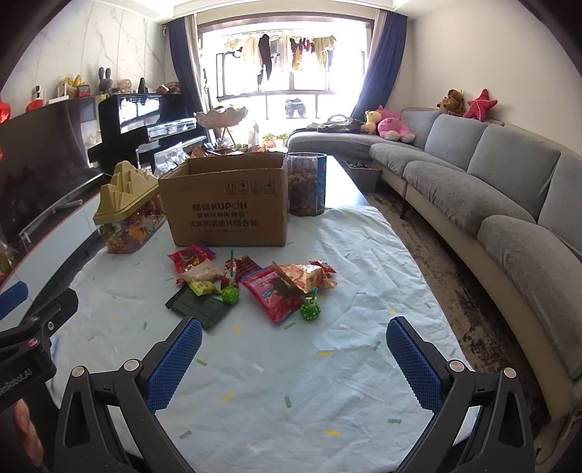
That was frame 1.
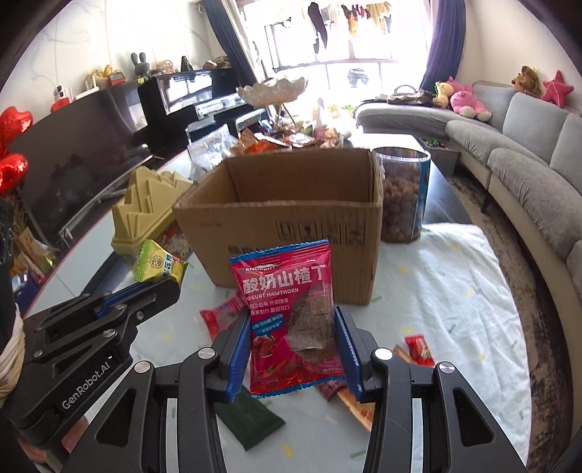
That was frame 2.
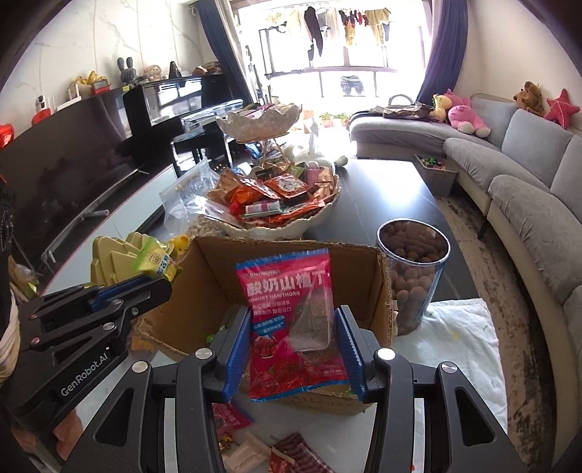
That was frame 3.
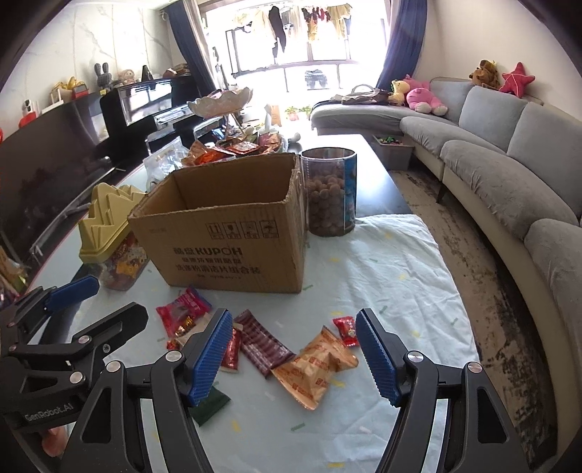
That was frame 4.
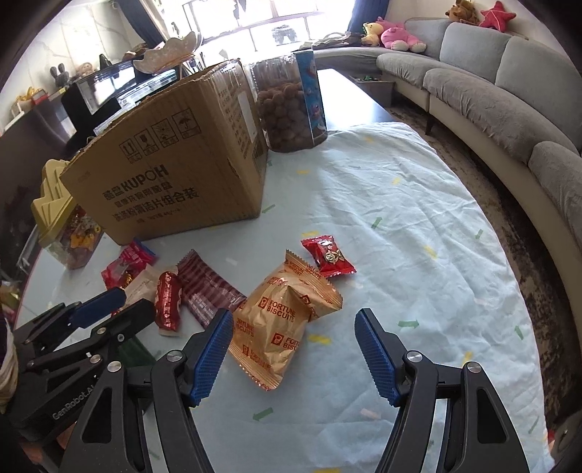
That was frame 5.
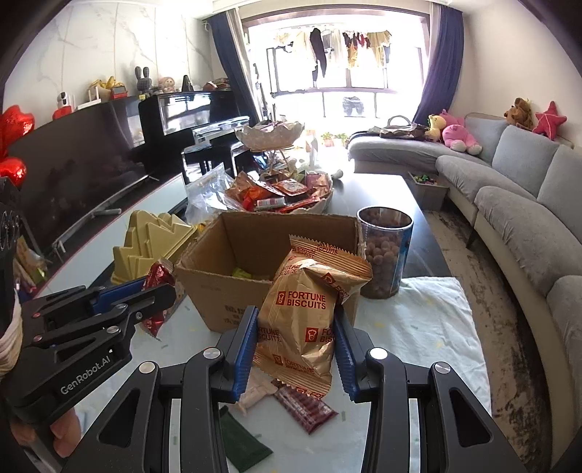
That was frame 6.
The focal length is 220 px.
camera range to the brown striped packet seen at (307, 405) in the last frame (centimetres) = 23.7
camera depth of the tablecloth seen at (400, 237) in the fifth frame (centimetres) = 17.9
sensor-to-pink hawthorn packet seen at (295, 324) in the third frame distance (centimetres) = 10.2
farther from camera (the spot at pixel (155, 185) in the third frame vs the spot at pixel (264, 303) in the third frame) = spot at pixel (155, 185) in the third frame
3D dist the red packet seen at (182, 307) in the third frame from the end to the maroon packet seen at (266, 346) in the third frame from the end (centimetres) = 13.4
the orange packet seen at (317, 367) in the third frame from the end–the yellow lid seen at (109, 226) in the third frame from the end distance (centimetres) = 41.2
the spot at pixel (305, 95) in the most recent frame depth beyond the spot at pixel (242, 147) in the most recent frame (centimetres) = 139.2
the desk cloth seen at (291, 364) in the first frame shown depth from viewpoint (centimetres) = 22.6
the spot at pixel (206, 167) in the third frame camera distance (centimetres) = 52.9
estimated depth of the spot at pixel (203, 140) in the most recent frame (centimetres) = 150.1
